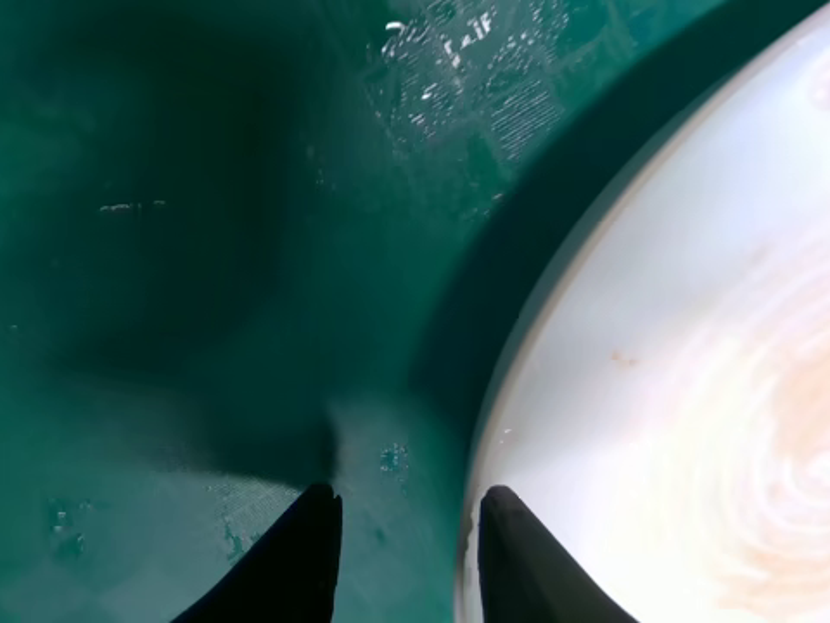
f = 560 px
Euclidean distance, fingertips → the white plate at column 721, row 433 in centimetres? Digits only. 7.4
